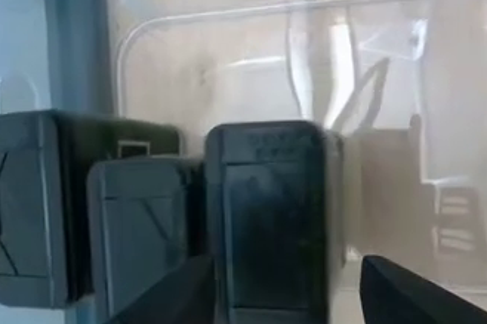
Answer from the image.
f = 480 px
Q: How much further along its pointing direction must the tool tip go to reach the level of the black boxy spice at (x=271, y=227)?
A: About 10 mm along the axis.
